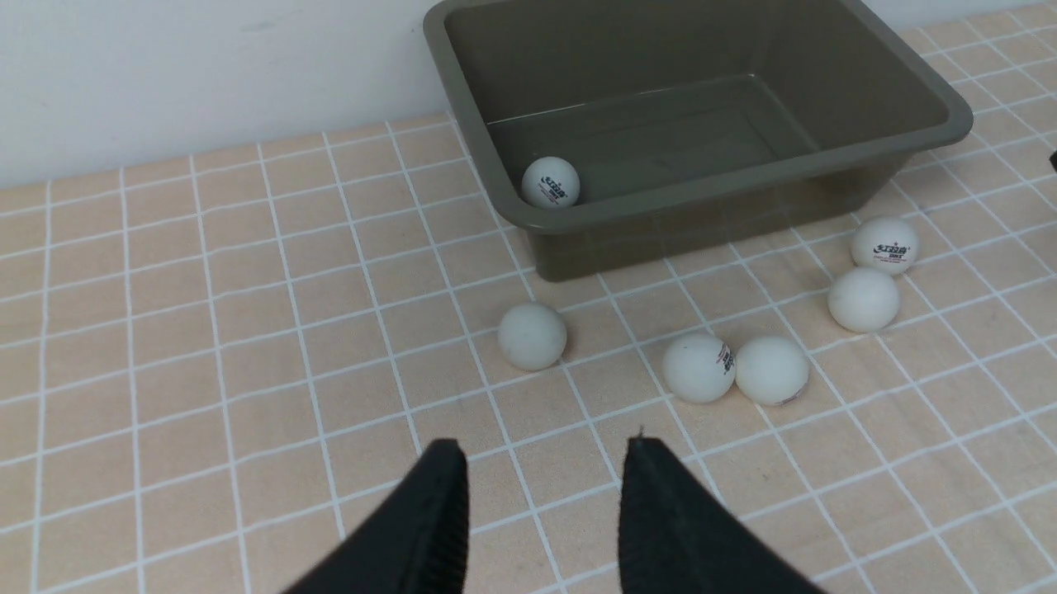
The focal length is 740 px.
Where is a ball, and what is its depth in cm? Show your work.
Pixel: (699, 357)
Opposite edges: (662, 367), (733, 367)
Span in the image = 733 - 662 = 71 px
Physical span ~ 3.8 cm
Distance = focal length * physical span / span in the image = 740 * 3.8 / 71 = 39.6 cm
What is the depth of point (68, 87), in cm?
49.2
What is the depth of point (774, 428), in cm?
42.3
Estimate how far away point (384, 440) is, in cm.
41.1
